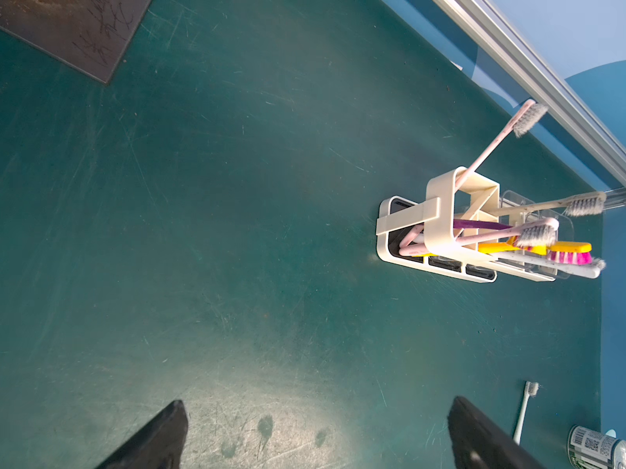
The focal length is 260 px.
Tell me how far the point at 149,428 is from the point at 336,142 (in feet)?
1.043

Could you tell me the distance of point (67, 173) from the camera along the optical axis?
0.731ft

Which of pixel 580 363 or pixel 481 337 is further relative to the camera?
pixel 580 363

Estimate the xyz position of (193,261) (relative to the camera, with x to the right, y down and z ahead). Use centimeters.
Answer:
(-11.4, 2.5, 25.1)

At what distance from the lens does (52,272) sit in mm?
209

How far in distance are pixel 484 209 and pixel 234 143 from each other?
0.898 feet

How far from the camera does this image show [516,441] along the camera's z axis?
0.400m

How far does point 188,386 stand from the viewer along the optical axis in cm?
23.3

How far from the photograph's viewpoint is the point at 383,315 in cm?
33.2

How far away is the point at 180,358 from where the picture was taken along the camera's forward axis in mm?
234

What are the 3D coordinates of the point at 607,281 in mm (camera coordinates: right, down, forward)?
(681, 103, 591)

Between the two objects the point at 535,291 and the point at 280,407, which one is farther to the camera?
the point at 535,291

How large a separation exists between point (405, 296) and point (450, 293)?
0.288 ft

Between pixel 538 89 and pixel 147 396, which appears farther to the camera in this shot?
pixel 538 89

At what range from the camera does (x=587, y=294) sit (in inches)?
22.09

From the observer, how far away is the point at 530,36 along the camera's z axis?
0.415 m

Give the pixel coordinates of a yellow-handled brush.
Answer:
[557, 247]

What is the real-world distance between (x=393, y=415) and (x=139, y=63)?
1.481 ft
